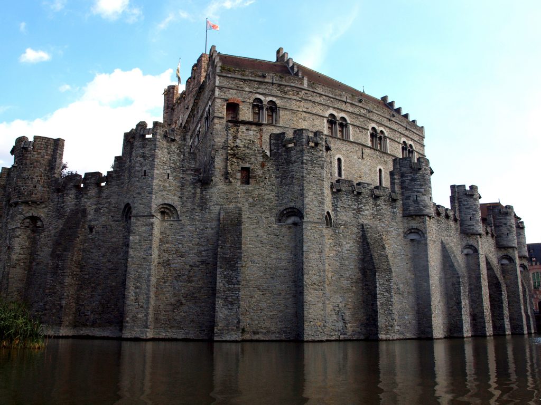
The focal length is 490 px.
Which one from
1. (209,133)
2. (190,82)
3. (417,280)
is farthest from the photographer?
(190,82)

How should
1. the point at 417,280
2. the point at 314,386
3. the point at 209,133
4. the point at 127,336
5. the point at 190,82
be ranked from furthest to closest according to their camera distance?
the point at 190,82 > the point at 209,133 > the point at 417,280 > the point at 127,336 > the point at 314,386

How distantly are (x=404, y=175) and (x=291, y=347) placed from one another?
12094 millimetres

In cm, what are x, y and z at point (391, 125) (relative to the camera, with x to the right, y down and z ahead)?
(924, -586, 3766)

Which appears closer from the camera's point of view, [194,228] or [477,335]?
[194,228]

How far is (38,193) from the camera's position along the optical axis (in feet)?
72.8

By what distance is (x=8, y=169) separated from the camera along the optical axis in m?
25.2

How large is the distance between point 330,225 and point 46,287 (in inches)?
466

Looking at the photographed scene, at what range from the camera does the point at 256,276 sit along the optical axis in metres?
19.6

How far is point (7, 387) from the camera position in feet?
25.8

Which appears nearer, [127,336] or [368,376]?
[368,376]

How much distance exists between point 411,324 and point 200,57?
85.8 ft

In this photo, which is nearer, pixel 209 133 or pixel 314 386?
pixel 314 386

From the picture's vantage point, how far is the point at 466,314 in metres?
24.6

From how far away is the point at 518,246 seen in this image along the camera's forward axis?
36125mm

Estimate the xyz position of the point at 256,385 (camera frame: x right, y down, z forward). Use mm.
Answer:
(-243, 3180, 8562)

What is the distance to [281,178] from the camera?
20.8 metres

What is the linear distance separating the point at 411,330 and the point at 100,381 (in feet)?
55.7

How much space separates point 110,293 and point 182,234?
3.65 m

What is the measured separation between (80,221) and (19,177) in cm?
425

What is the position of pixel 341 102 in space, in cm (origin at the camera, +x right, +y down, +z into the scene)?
(490, -699, 3434)

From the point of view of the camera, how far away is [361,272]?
21406 millimetres

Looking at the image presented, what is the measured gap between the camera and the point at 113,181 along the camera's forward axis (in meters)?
21.1
